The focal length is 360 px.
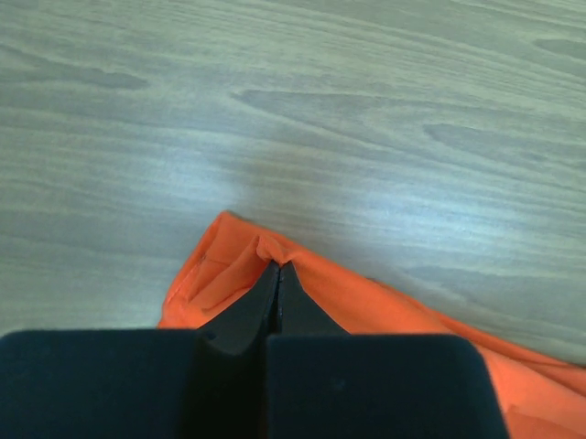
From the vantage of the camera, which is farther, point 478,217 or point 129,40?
point 478,217

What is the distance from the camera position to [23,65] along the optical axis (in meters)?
0.203

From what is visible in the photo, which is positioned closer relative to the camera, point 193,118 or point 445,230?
point 193,118

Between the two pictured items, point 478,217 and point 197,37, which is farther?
point 478,217

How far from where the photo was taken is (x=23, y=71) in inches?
7.99

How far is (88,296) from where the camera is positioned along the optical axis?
8.71 inches

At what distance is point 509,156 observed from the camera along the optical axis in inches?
9.34

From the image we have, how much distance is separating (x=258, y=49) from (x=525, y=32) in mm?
172

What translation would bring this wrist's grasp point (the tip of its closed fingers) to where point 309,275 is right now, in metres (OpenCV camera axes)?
(0.015, 0.013, 0.069)

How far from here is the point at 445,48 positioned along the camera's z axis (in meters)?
0.225

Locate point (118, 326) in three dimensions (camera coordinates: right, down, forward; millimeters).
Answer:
(-112, 65, 225)

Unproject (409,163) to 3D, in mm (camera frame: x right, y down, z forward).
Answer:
(74, -39, 231)

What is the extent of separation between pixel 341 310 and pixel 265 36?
175 millimetres

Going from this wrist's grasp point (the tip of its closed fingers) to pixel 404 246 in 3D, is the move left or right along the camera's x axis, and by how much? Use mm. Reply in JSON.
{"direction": "right", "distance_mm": 78}

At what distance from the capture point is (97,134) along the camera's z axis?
21.1 centimetres

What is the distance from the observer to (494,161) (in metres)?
0.237

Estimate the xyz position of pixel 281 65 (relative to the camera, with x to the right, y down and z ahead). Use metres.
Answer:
(-0.008, -0.096, 0.216)

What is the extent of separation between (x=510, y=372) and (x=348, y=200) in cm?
16.5

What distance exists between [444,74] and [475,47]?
27mm

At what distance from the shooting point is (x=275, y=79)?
0.217 metres

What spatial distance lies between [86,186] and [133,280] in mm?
63

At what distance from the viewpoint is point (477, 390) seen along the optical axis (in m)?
0.030

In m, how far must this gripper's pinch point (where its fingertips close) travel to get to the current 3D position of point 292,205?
0.084

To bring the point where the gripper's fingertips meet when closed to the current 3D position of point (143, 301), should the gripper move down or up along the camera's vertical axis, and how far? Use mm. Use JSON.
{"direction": "down", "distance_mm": 30}

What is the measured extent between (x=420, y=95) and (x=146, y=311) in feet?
0.727
